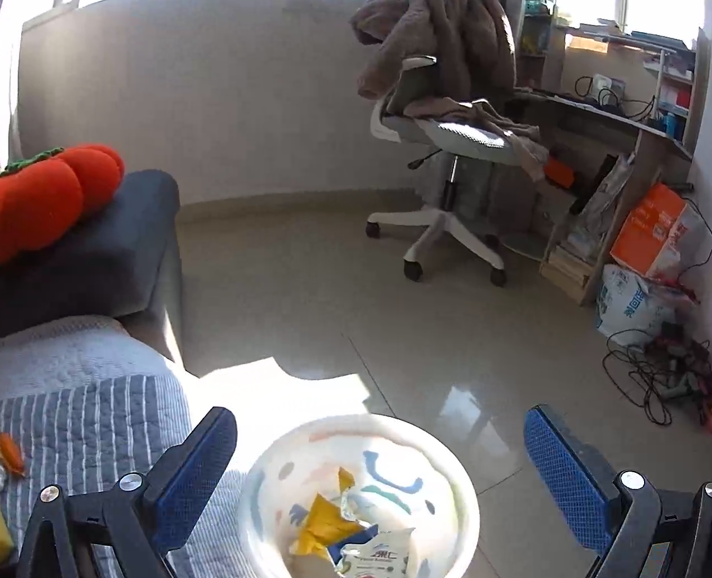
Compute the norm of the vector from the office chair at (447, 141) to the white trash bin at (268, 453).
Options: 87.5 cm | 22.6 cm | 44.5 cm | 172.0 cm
87.5 cm
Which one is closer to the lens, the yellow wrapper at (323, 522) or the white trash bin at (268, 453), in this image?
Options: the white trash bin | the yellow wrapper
the white trash bin
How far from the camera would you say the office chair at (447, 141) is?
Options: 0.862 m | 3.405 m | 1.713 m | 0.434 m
0.862 m
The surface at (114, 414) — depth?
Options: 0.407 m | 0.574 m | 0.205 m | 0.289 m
0.289 m
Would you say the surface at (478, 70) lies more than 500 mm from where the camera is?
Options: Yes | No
Yes
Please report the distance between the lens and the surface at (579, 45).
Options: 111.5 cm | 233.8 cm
111.5 cm
